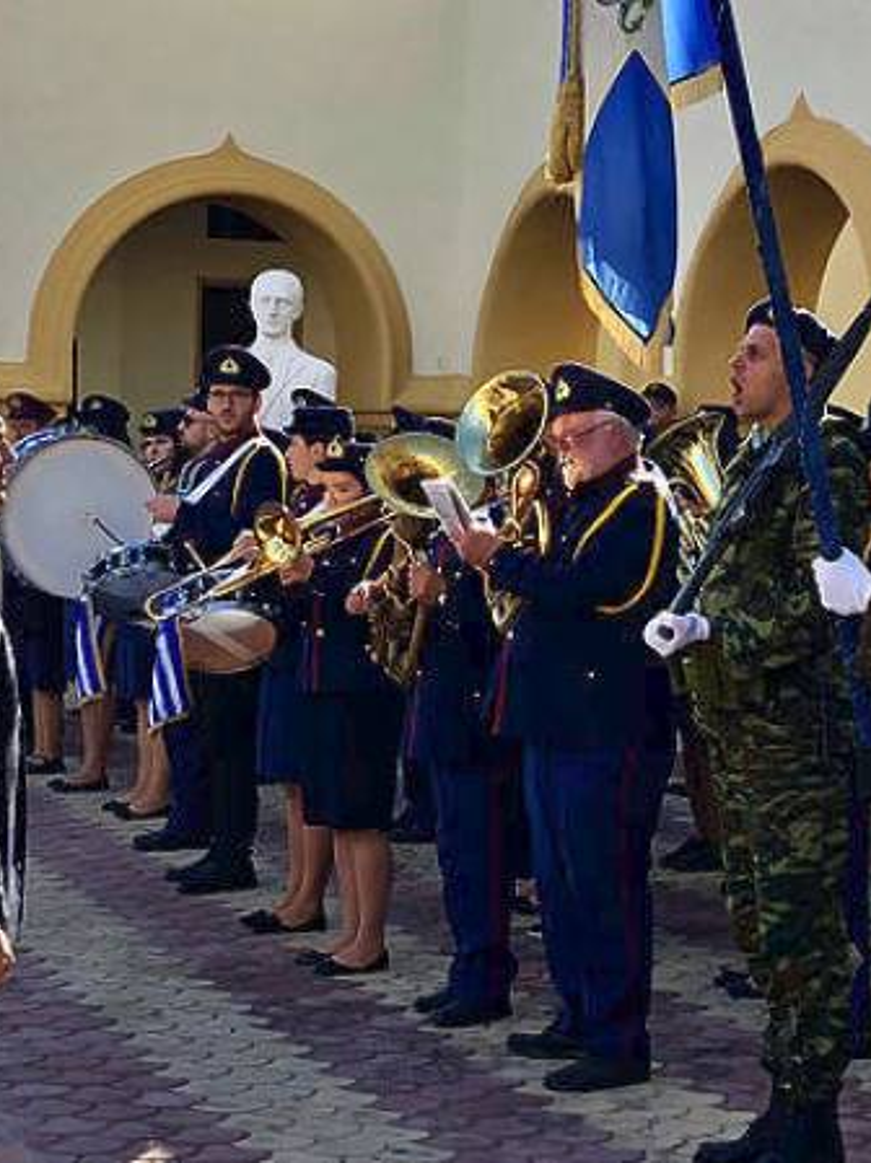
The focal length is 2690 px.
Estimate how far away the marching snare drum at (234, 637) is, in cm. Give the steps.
Opposite edges: (179, 637), (276, 637)
True size ≈ 33.9 cm
Apparent size = 276 − 179 = 97 px
Depth = focal length × true size ÷ apparent size = 2690 × 33.9 ÷ 97 = 940.1 cm
